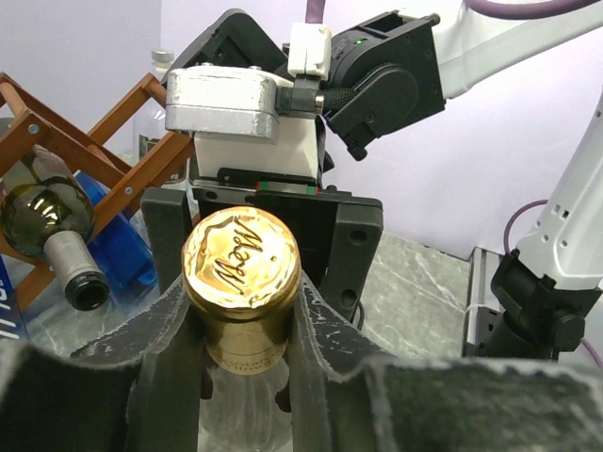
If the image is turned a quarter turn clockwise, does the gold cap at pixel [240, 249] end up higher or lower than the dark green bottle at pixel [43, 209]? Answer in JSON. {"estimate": "lower"}
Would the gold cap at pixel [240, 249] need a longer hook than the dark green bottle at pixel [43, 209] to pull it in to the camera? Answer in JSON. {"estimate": "no"}
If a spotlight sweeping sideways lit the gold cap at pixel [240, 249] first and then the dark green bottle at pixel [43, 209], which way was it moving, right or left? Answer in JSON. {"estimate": "left"}
